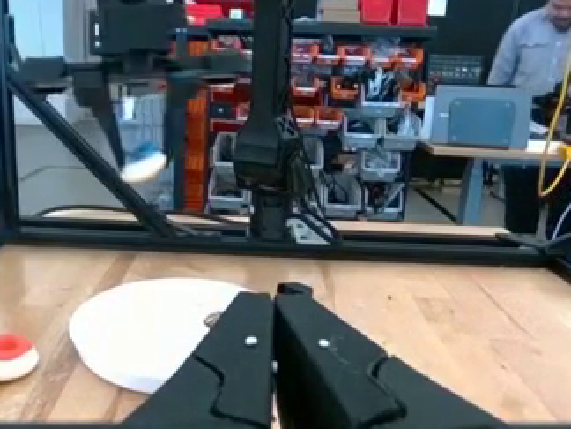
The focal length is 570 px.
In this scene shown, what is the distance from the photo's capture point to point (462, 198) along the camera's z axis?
8.310ft

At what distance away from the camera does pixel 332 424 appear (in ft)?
0.23

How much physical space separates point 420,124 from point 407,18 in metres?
0.40

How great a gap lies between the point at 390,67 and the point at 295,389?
218.8 cm

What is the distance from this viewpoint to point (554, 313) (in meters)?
0.63

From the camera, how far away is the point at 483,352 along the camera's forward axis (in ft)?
1.76

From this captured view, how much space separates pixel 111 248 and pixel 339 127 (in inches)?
63.94

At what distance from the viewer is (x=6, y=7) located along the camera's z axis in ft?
2.13

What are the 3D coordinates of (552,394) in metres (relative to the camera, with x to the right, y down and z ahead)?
(0.206, 0.141, 0.476)

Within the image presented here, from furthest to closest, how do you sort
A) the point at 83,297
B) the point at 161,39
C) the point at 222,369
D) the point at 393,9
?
1. the point at 393,9
2. the point at 83,297
3. the point at 161,39
4. the point at 222,369

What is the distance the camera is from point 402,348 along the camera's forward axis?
0.53 m

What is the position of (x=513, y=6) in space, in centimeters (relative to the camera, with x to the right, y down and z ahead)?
(143.1, -132.3, 379.6)

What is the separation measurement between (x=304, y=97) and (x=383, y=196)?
49.5 cm

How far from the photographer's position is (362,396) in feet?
0.22

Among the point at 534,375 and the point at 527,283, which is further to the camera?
the point at 527,283

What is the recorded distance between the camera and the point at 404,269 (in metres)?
0.72

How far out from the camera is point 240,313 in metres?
0.09

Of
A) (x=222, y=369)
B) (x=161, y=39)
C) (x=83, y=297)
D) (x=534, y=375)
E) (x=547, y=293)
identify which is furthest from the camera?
(x=547, y=293)

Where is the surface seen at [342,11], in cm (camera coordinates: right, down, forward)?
(20.9, -76.7, 218.7)

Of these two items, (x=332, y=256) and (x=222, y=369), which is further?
(x=332, y=256)

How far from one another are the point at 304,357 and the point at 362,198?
7.329 ft

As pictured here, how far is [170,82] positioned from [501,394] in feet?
1.20

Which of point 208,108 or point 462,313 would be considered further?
point 208,108
